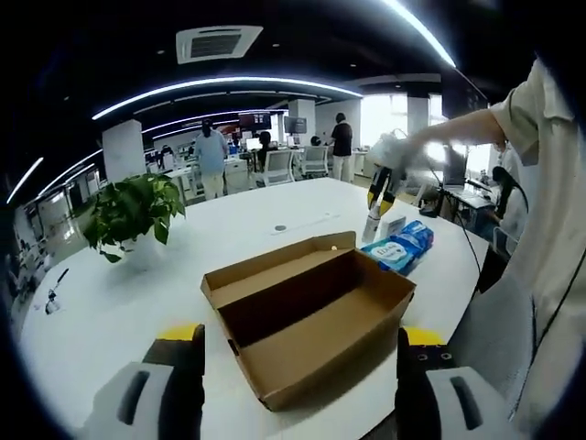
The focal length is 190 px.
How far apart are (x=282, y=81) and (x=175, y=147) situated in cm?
396.5

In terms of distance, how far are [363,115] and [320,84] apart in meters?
1.547

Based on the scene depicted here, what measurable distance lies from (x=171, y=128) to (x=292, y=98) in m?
3.973

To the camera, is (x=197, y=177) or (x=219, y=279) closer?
(x=219, y=279)

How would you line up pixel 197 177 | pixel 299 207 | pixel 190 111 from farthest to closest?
pixel 190 111 > pixel 197 177 > pixel 299 207

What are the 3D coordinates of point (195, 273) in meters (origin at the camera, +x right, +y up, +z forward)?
(-0.290, -0.095, 0.462)

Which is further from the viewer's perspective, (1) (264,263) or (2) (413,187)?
(2) (413,187)

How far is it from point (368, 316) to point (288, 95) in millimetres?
6206

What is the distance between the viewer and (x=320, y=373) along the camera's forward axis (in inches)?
7.54

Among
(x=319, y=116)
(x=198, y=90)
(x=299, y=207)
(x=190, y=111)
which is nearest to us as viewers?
(x=299, y=207)

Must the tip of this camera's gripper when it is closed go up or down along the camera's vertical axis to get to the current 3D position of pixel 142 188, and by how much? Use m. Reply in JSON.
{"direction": "up", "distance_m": 0.183}

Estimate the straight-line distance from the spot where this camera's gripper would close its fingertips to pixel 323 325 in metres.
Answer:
0.236

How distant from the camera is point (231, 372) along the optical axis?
24.3 cm

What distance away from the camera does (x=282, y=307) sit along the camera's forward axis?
1.073ft

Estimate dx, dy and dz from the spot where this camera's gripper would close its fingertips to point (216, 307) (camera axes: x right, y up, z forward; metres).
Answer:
(-0.127, -0.054, 0.135)

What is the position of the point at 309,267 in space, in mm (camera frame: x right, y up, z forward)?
(12, -53, 355)

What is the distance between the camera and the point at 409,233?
0.527 metres

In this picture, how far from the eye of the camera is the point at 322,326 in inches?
12.89

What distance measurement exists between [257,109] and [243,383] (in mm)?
7082

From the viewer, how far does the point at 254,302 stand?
290 mm

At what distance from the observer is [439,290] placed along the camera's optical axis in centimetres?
37.8

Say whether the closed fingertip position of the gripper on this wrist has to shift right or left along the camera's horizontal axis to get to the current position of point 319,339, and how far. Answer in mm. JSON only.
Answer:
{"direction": "right", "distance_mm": 32}

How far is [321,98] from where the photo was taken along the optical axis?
4.835m

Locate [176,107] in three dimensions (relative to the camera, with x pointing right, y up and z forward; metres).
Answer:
(-3.601, 3.739, 3.669)

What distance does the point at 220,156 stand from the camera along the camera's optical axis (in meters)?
2.421

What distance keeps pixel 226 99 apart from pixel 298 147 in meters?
3.178

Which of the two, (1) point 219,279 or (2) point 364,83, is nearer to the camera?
(1) point 219,279
